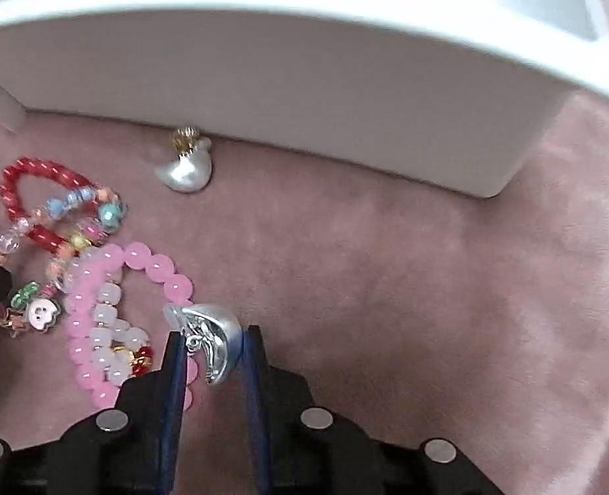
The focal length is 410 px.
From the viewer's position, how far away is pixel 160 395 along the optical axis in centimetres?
8.2

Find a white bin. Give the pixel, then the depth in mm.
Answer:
[282,77], 121 mm

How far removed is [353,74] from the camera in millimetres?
108

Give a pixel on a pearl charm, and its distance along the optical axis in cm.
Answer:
[183, 171], 17.3 cm

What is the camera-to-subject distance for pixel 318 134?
15.5 cm

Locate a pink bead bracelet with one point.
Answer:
(110, 320)

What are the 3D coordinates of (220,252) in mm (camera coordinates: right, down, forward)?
(-34, 2, 165)

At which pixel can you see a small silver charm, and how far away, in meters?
[212, 338], 0.117 meters

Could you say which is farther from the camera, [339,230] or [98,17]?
[339,230]

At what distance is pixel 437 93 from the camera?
0.346ft

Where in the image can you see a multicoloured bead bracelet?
(78, 209)

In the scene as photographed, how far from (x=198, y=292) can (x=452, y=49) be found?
0.127 metres

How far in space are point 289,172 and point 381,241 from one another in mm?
50

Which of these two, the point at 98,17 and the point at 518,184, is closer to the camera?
the point at 98,17

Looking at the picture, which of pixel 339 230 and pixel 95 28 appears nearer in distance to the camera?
pixel 95 28

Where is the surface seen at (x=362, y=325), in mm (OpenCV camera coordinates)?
(22, 29, 149)

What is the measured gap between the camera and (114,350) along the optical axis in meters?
0.154

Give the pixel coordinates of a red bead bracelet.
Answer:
[32,189]

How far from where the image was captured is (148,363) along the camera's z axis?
15.3cm

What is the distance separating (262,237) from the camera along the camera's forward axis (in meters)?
0.165

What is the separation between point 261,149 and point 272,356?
9.1 centimetres

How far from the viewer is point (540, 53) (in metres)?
0.074

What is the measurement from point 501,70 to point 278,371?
0.092 m
